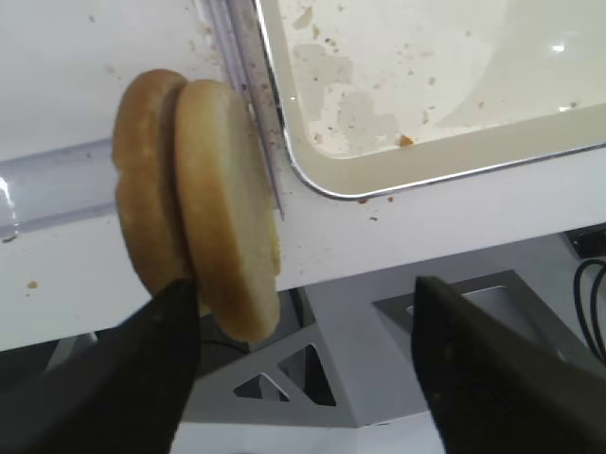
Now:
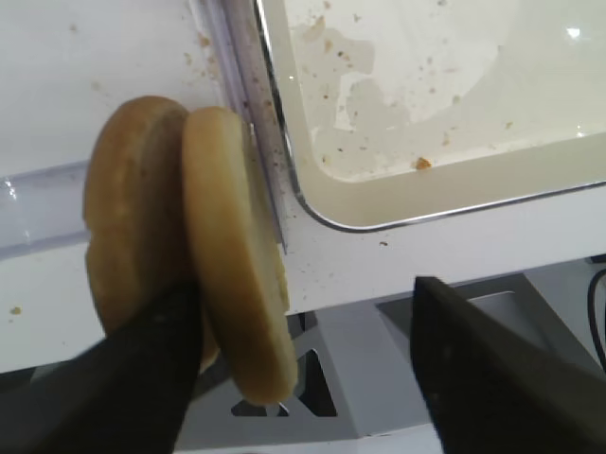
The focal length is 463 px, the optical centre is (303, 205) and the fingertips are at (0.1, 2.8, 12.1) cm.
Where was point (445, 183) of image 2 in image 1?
[426, 156]
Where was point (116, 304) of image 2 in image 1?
[144, 232]
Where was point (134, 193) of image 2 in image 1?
[156, 141]
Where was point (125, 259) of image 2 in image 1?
[152, 193]
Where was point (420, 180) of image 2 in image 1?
[404, 155]
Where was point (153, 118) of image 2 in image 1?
[168, 86]
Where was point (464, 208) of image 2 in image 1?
[446, 176]
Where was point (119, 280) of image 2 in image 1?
[146, 209]
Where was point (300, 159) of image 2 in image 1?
[294, 137]
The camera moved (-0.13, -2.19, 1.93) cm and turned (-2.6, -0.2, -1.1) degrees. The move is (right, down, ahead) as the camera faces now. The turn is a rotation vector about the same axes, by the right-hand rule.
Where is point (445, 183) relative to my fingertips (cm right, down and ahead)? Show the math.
In image 1: (426, 156)
Lens distortion: small
Without the rotation = (426, 156) rotated by (2.6, 0.2, 1.1) degrees = (430, 137)
Shift in y = 137 − 183 = -46 px
Pixels from centre = 137 − 205 = -68 px
Depth = (focal length × move down − pixels from centre × move ahead) ÷ shift = (463 × (-2.19) − (-68) × 1.93) ÷ (-46) = (-1013.97 − (-131.24)) ÷ (-46) = -882.73 ÷ (-46) = 19.2 cm
Right of the camera = (x − centre x) × depth ÷ focal length = (445 − 303) × 19.2 ÷ 463 = 5.9 cm
Down from the camera = (y − centre y) × depth ÷ focal length = (183 − 205) × 19.2 ÷ 463 = -0.9 cm
Offset = (right, down, depth) − fingertips = (5.9, -0.9, 19.2) − (0.1, 2.8, 12.1) = (5.8, -3.7, 7.1) cm
Between the fingers? no
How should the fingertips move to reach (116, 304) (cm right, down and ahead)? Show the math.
In image 1: (144, 232)
Lens distortion: small
Without the rotation = (144, 232) rotated by (2.6, 0.2, 1.1) degrees = (146, 208)
Shift in y = 208 − 304 = -96 px
Pixels from centre = 208 − 205 = 3 px
Depth = (focal length × move down − pixels from centre × move ahead) ÷ shift = (463 × (-2.19) − 3 × 1.93) ÷ (-96) = (-1013.97 − 5.79) ÷ (-96) = -1019.76 ÷ (-96) = 10.6 cm
Right of the camera = (x − centre x) × depth ÷ focal length = (116 − 303) × 10.6 ÷ 463 = -4.3 cm
Down from the camera = (y − centre y) × depth ÷ focal length = (304 − 205) × 10.6 ÷ 463 = 2.3 cm
Offset = (right, down, depth) − fingertips = (-4.3, 2.3, 10.6) − (0.1, 2.8, 12.1) = (-4.4, -0.5, -1.5) cm
Between the fingers? maybe
